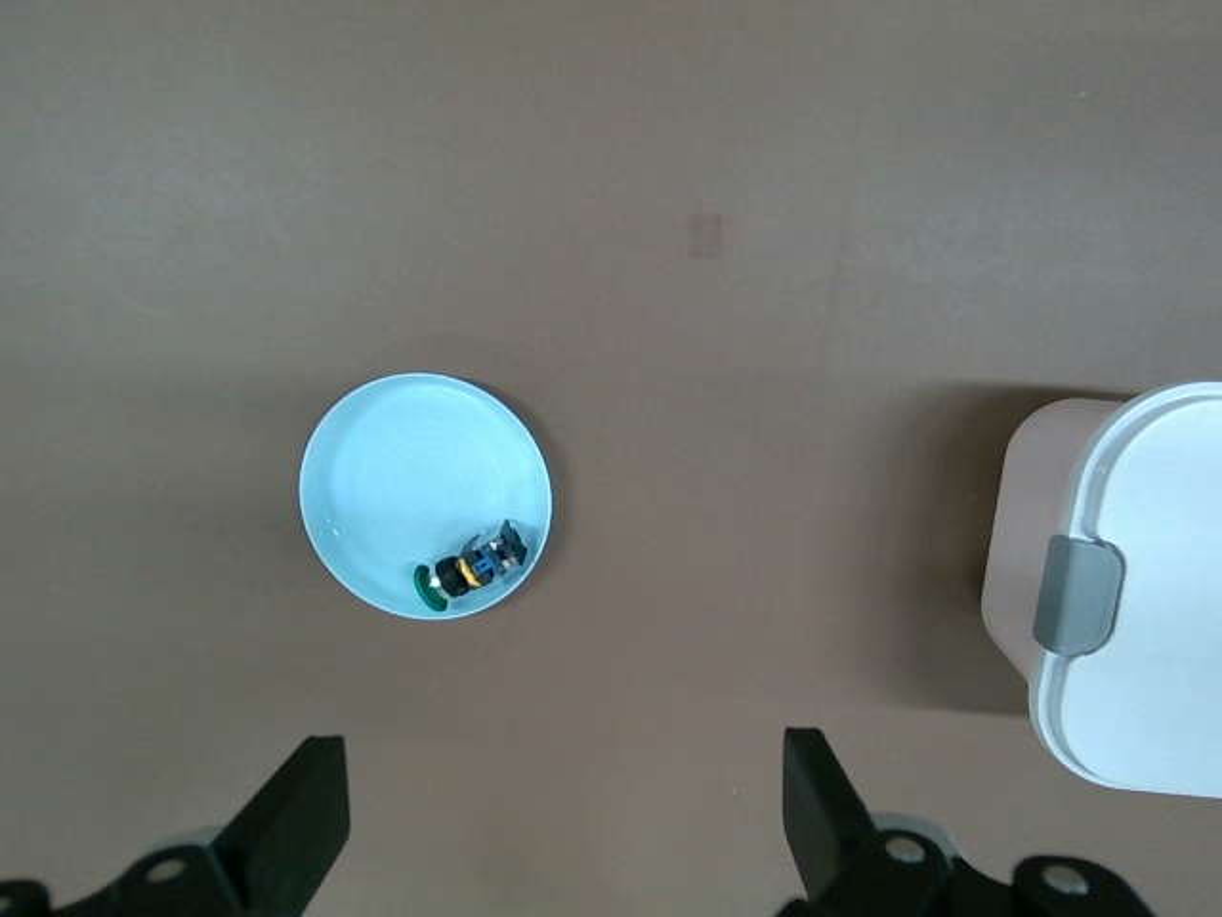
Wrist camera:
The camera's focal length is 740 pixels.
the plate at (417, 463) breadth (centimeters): 18
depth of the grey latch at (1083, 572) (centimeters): 39
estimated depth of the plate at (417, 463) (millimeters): 548
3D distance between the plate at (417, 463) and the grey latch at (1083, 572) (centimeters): 43
